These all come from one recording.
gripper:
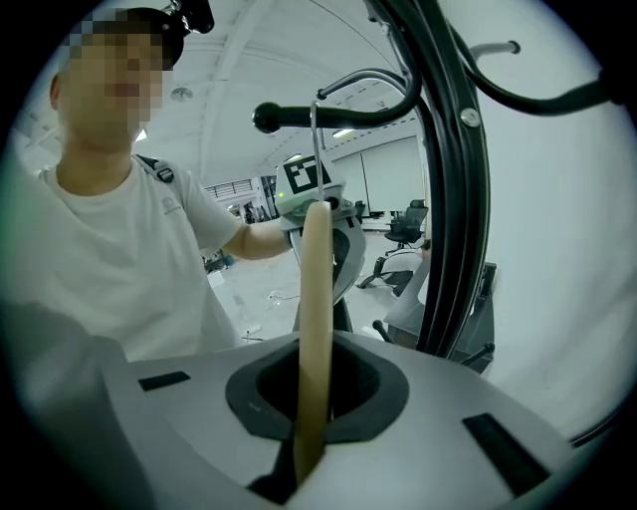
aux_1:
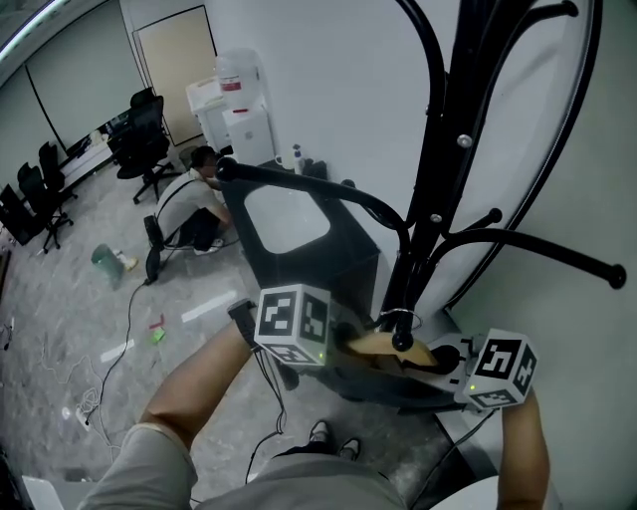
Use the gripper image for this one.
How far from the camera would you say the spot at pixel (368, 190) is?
3.93 m

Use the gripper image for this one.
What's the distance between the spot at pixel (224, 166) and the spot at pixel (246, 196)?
1.46 m

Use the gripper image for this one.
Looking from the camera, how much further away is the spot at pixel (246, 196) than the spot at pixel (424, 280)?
3.66 m

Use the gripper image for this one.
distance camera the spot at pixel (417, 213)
2.31 m

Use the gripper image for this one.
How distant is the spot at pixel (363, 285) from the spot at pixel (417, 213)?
1.61 m

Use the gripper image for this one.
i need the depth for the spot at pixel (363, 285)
2.04 m

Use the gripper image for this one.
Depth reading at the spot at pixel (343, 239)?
0.19 m

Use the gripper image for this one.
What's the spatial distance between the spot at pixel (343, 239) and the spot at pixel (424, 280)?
0.83 m

